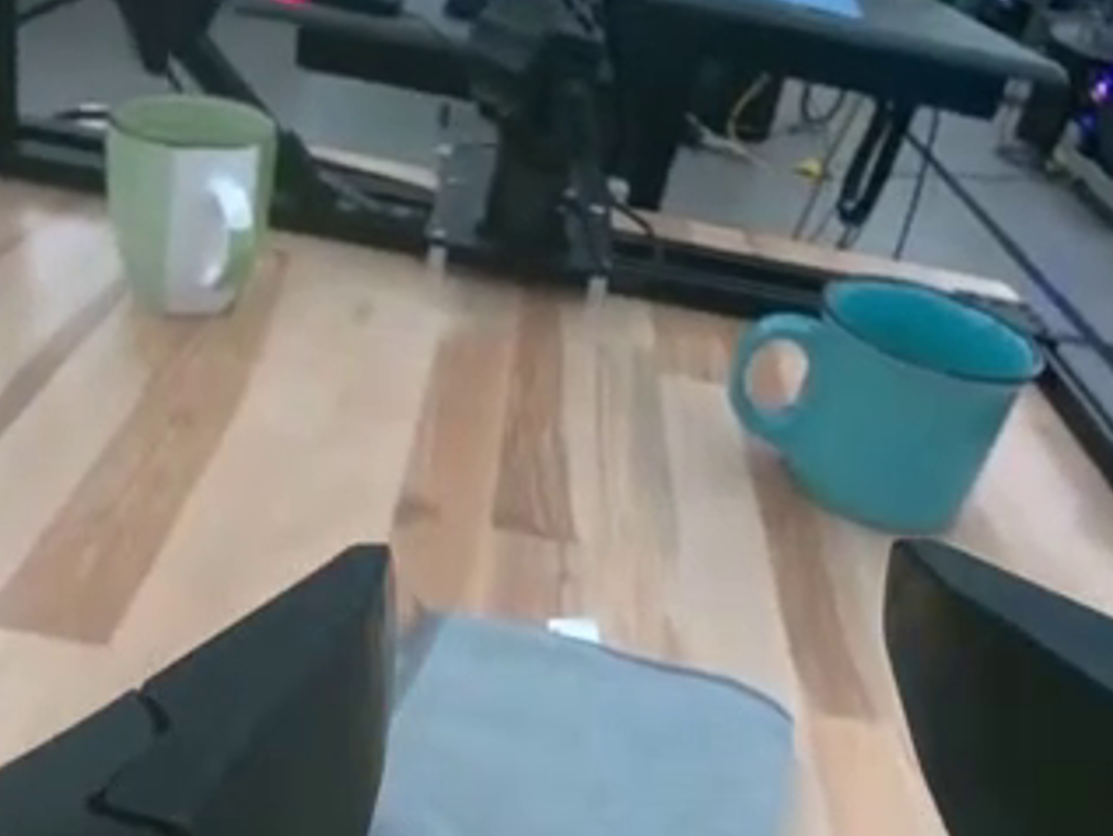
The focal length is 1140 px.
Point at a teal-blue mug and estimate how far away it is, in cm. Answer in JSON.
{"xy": [883, 435], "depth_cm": 55.2}
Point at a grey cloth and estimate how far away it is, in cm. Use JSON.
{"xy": [579, 820], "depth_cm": 35.9}
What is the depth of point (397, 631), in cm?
44.3
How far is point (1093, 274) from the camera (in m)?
3.846
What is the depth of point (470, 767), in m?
0.369
